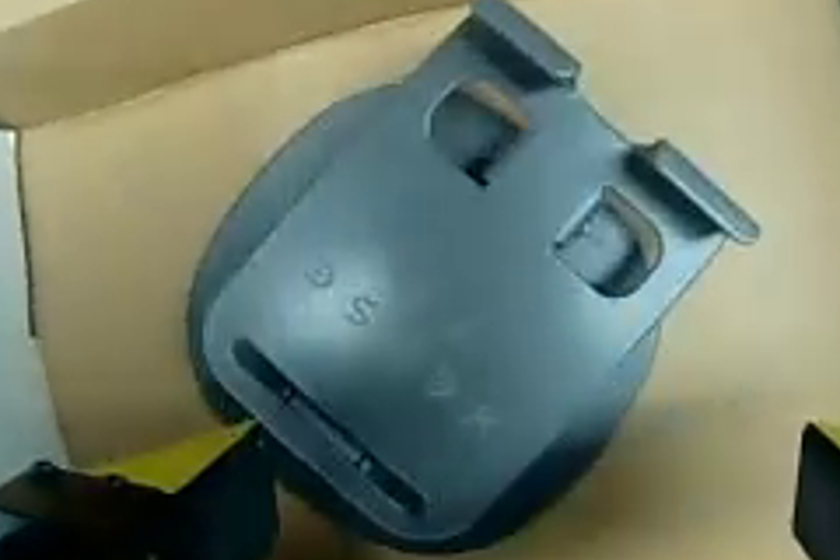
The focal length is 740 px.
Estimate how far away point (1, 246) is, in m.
0.129
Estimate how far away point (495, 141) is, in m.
0.135
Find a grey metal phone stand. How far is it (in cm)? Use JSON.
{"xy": [435, 295], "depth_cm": 12.4}
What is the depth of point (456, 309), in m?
0.124
